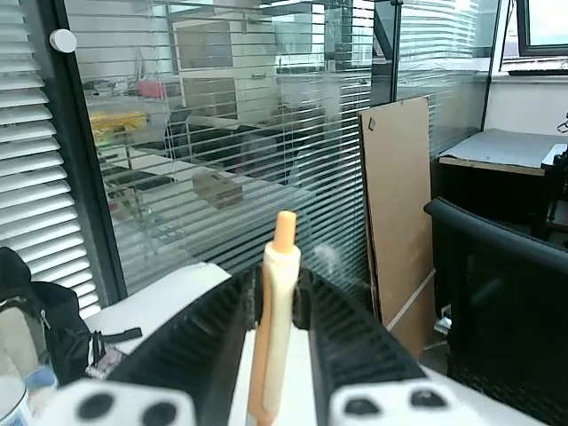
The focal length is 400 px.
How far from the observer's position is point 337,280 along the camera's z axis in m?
1.293

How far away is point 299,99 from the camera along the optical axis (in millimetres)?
1002

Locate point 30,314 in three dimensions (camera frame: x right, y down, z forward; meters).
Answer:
(-0.282, 0.109, 0.432)

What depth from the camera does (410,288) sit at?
4.591 feet

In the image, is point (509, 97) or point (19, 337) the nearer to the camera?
point (19, 337)

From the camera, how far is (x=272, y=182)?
0.997m

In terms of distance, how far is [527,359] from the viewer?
59.9 cm

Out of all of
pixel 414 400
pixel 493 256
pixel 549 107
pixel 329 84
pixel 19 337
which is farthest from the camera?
pixel 549 107

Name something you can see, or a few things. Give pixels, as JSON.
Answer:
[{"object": "pen", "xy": [273, 337]}]

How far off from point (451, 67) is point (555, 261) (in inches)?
50.98

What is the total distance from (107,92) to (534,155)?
144.9 centimetres

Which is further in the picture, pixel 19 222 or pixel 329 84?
pixel 329 84

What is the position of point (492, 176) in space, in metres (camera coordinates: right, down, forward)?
(0.809, -0.150, 1.628)

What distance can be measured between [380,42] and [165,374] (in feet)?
4.093

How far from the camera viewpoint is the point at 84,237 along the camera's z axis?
68.1 cm

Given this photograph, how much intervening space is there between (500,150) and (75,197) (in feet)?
4.944

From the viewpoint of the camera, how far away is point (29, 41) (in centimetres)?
56.0

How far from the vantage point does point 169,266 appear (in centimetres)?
83.0
